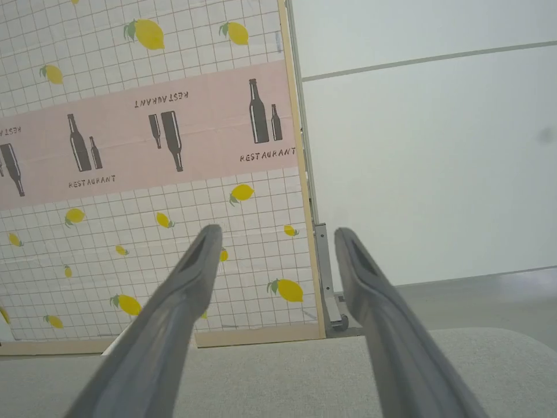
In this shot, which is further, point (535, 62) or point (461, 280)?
point (461, 280)

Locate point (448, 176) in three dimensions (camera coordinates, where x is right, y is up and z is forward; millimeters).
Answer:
(615, 117, 1048)

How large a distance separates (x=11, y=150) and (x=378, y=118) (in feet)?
4.220

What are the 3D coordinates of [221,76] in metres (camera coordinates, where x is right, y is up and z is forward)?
(-0.172, 0.403, 0.856)

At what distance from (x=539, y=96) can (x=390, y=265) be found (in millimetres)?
777

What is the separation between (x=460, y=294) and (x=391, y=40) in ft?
3.291

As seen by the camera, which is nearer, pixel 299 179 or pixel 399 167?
pixel 299 179

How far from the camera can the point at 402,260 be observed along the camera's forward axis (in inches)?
44.39

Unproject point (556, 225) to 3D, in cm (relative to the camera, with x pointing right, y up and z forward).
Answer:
(103.7, -6.2, 106.5)

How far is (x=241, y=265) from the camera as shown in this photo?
0.984 meters

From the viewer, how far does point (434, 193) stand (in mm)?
1063

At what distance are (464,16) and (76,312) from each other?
175.2 cm

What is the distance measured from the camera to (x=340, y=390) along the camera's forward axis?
376 mm

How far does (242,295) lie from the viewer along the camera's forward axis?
1007 millimetres

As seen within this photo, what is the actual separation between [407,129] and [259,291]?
772 mm

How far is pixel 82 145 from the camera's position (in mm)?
917

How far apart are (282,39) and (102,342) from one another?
4.198 feet

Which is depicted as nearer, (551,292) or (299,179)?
(299,179)

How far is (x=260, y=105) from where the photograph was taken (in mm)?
872

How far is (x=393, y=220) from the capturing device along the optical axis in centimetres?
109.4

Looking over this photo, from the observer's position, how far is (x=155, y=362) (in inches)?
2.50
